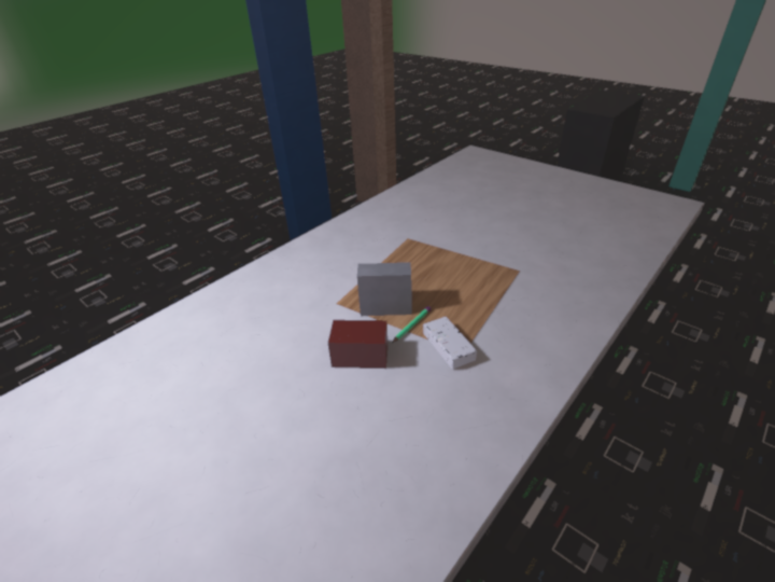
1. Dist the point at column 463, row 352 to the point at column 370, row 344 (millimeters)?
138
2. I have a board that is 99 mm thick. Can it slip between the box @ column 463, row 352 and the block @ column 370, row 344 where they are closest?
no
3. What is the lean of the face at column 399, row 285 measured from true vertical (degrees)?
0
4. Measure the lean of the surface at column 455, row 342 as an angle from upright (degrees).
90
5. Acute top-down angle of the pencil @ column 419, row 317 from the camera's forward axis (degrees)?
40
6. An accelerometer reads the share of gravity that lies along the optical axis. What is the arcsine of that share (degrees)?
37
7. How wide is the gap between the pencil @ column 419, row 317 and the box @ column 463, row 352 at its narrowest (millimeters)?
20
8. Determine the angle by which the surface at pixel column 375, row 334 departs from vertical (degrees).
90
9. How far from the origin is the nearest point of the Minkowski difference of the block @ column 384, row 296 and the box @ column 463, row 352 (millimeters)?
50
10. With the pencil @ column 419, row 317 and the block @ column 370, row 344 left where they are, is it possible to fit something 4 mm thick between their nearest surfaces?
yes
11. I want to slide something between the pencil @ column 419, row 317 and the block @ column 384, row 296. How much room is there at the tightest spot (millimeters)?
13
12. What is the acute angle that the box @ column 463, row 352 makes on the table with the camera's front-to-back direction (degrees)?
24
